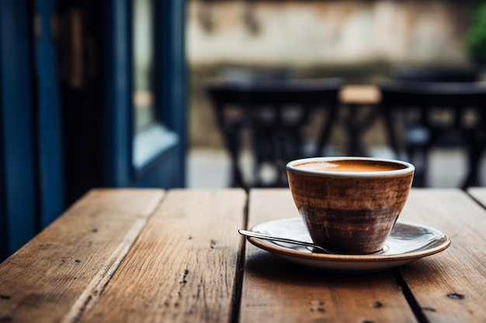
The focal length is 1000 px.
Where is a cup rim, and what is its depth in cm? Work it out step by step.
Location: (354, 173)
Edges: (286, 166), (414, 169)
Span in pixels = sqrt((414 - 286)^2 + (169 - 166)^2) = 128 px
True span ≈ 9.5 cm
Depth = focal length * true span / span in pixels = 1000 * 9.5 / 128 = 74.2 cm
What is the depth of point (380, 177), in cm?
70.7
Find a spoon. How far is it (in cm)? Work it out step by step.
Location: (282, 239)
Edges: (237, 231), (331, 252)
Span in pixels = sqrt((331 - 237)^2 + (252 - 231)^2) = 96 px
True span ≈ 7.4 cm
Depth = focal length * true span / span in pixels = 1000 * 7.4 / 96 = 77.1 cm
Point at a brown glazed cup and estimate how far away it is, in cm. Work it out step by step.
Location: (350, 199)
Edges: (293, 196), (404, 202)
Span in pixels = sqrt((404 - 293)^2 + (202 - 196)^2) = 111 px
True span ≈ 8.1 cm
Depth = focal length * true span / span in pixels = 1000 * 8.1 / 111 = 73.0 cm
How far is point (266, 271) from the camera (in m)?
0.734
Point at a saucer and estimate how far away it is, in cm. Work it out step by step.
Location: (390, 255)
Edges: (248, 239), (446, 247)
Span in pixels = sqrt((446 - 248)^2 + (247 - 239)^2) = 198 px
True span ≈ 14.8 cm
Depth = focal length * true span / span in pixels = 1000 * 14.8 / 198 = 74.7 cm
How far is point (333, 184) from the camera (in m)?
0.710
